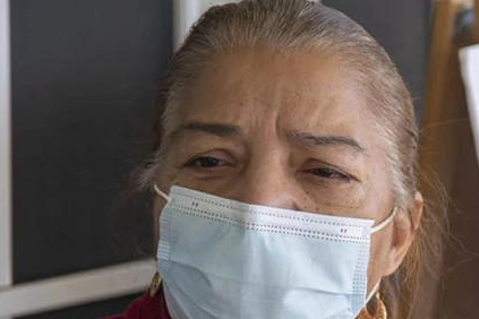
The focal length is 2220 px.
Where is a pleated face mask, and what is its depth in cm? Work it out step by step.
Position in the image: (262, 277)
Endpoints: (155, 256), (369, 295)
Size in pixels = √((369 − 155)² + (295 − 256)²) = 218 px
Physical size ≈ 13.7 cm
Distance = focal length × physical size ÷ size in pixels = 2220 × 13.7 ÷ 218 = 139.5 cm
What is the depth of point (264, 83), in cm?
141.5
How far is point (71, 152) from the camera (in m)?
1.652
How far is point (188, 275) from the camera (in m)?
1.396
